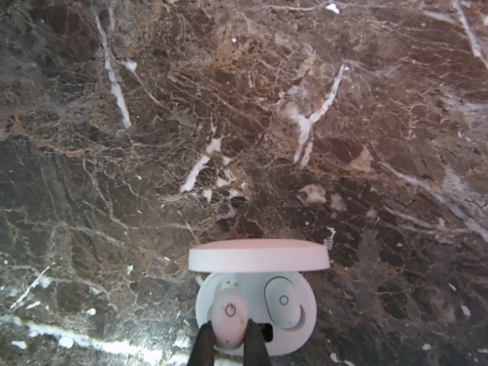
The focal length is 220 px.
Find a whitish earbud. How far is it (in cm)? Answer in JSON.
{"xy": [229, 309], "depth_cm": 8.7}
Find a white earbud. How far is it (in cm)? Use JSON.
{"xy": [282, 304], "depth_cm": 10.4}
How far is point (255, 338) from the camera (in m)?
0.079
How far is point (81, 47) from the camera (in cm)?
15.6
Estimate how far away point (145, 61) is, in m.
0.153
